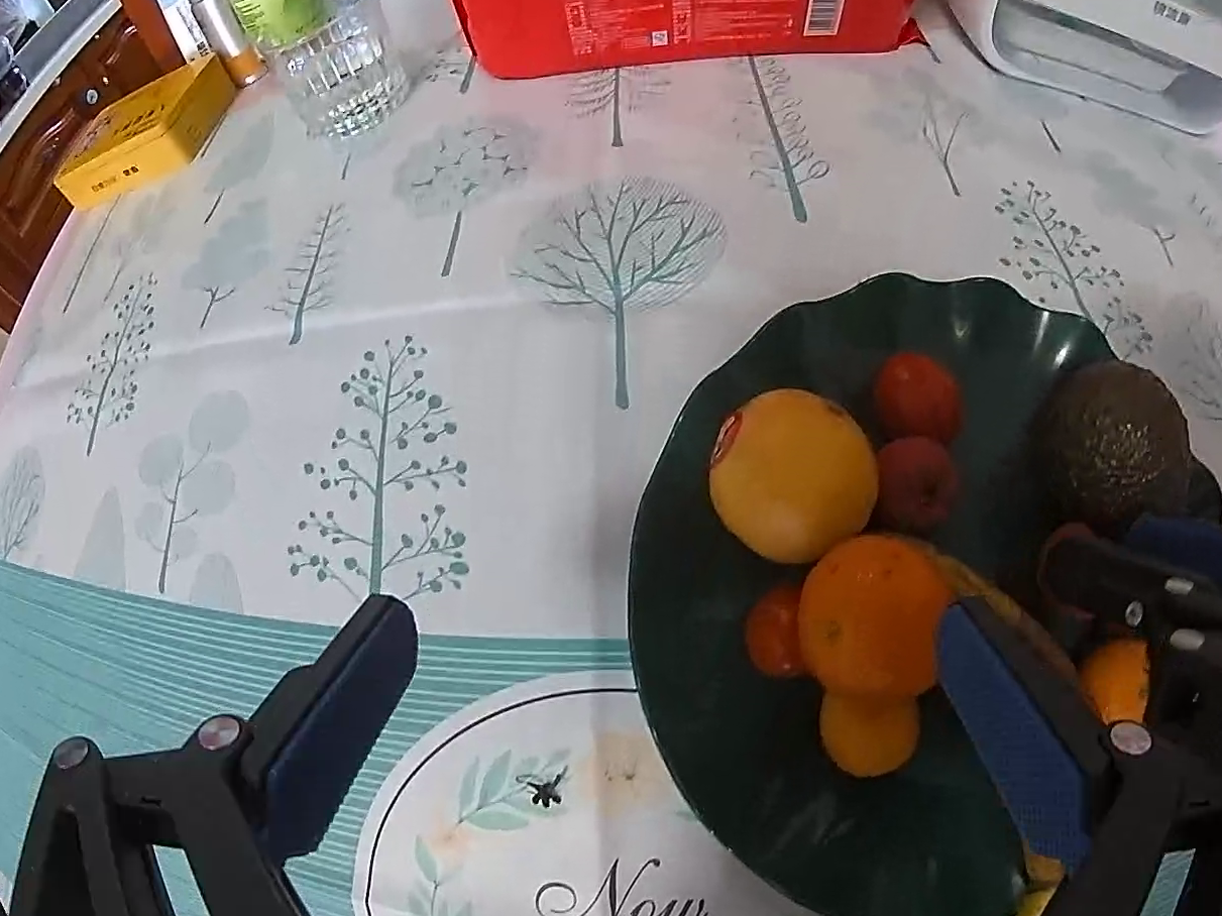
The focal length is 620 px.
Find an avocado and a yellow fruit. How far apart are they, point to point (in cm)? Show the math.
Avocado: pixel (1112, 455), depth ≈ 17.0 cm
Yellow fruit: pixel (792, 464), depth ≈ 17.5 cm
Offset across the image ≈ 11.4 cm
Depth offset = 17.5 − 17.0 = 0.5 cm
Straight-line distance = √(offset across the image² + depth offset²) = √(11.4² + 0.5²) = 11.4 cm
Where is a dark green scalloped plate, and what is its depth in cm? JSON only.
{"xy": [915, 851], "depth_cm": 15.4}
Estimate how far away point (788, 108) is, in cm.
31.5
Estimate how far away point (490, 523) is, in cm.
22.5
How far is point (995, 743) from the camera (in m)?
0.08
